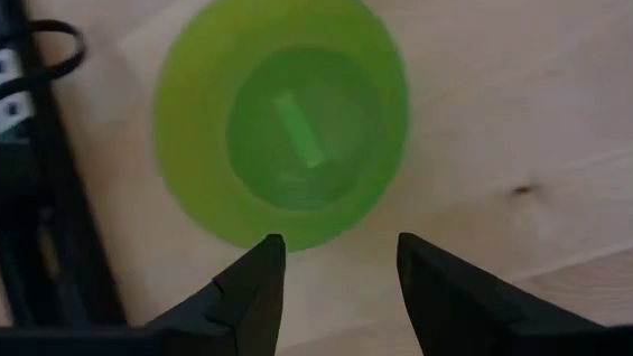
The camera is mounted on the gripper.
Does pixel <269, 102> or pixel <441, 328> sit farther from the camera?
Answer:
pixel <269, 102>
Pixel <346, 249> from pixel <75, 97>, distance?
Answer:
21.2 centimetres
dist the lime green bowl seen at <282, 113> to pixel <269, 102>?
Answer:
1.0 centimetres
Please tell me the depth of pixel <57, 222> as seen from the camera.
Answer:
22.6 centimetres
